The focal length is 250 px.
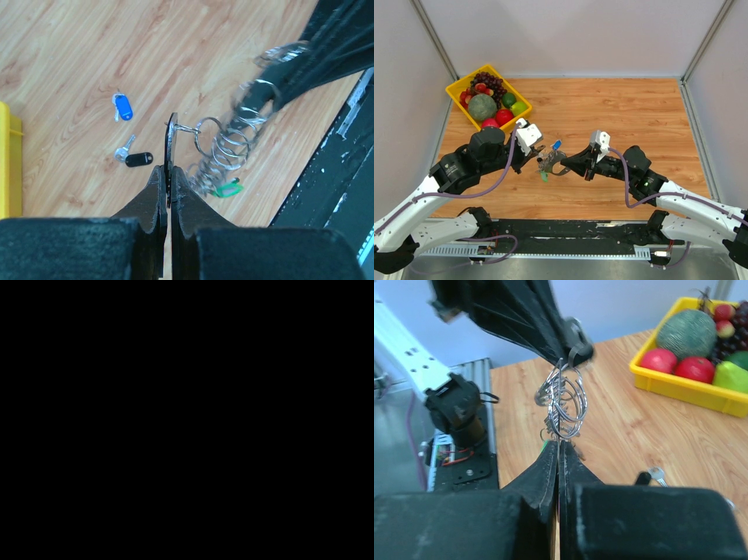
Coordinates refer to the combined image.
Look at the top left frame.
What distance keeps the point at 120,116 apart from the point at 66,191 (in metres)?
0.161

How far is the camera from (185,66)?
1.510 feet

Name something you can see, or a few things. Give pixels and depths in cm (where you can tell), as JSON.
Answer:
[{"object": "thin black tag", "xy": [171, 133]}, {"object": "blue tag", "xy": [121, 106], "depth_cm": 44.6}]

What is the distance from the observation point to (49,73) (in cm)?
47.7

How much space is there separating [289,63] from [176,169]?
87 millimetres

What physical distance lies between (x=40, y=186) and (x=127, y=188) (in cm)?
16.1

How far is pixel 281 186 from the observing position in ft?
1.335

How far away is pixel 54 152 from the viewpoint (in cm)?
44.3

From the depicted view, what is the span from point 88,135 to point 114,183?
10.1 cm

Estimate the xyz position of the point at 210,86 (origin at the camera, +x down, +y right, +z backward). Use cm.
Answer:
(-9.4, 4.0, -44.9)

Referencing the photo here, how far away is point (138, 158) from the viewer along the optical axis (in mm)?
426

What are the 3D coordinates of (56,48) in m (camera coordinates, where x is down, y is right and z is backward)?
(-0.183, -0.261, -0.488)

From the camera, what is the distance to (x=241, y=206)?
0.404 m

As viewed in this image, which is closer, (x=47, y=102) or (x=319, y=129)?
(x=319, y=129)

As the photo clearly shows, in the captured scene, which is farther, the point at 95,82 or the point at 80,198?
the point at 95,82

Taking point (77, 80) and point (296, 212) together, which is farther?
point (77, 80)

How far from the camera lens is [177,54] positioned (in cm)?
46.6

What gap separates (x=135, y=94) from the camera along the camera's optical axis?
45.6 cm
